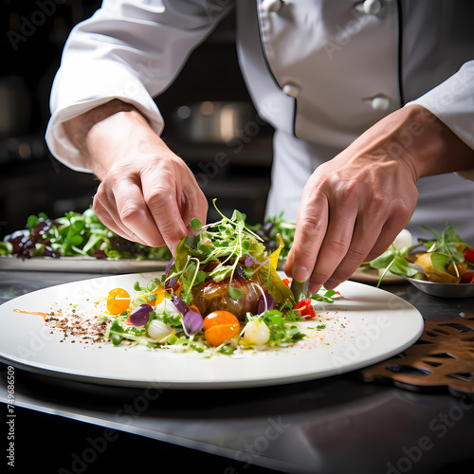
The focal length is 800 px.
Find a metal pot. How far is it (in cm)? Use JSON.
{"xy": [213, 120], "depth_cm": 180.2}
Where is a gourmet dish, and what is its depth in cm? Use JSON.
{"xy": [208, 300], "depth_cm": 66.0}
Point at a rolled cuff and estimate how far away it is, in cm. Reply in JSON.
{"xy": [91, 99], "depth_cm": 79.2}
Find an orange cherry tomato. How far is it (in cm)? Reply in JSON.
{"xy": [220, 327], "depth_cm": 59.7}
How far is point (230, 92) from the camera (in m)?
1.784
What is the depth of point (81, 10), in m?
1.681
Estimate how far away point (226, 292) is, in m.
0.658
